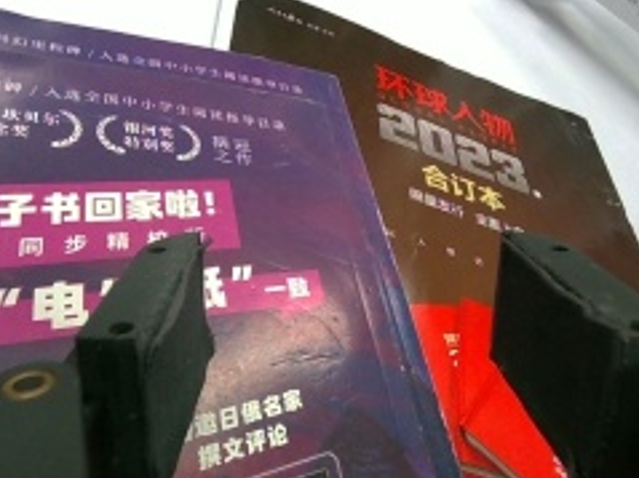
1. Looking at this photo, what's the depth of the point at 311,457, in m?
0.132 metres
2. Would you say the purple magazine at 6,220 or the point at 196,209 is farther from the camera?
The point at 196,209
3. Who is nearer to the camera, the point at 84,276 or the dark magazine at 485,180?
The point at 84,276
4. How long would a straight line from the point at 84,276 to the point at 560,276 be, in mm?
102 millimetres
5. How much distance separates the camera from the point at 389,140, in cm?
23.9 centimetres
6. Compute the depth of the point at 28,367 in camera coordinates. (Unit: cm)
6.8 centimetres
